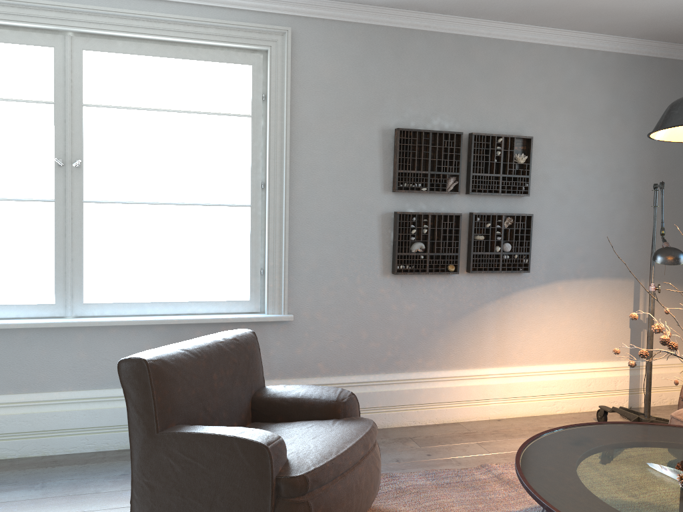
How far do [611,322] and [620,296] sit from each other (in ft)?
0.69

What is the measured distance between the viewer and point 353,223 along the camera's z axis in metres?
3.86

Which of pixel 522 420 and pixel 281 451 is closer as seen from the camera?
pixel 281 451

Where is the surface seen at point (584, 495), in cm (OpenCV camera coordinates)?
(78, 78, 190)

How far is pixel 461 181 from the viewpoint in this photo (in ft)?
13.3

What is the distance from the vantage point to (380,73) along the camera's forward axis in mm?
3862

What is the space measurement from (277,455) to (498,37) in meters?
3.21

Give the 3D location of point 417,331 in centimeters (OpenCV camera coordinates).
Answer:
(52, 54, 402)

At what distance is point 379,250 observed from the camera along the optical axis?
392 centimetres

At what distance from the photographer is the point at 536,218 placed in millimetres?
4230

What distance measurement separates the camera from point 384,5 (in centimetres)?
373

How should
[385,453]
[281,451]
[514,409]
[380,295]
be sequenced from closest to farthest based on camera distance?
[281,451] → [385,453] → [380,295] → [514,409]

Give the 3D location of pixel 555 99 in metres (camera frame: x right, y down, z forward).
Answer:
(1.53, -1.10, 4.23)

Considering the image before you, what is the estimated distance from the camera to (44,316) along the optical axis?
11.2ft

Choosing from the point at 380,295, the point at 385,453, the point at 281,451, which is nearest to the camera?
the point at 281,451

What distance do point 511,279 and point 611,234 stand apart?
2.97 ft

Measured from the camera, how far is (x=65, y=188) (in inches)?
134

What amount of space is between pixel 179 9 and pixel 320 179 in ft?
4.28

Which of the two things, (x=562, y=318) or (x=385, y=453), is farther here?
(x=562, y=318)

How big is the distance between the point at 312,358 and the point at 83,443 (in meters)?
1.43

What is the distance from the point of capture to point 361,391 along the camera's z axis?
3.90m

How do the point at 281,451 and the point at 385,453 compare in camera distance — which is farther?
the point at 385,453

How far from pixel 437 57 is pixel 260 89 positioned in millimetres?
1214
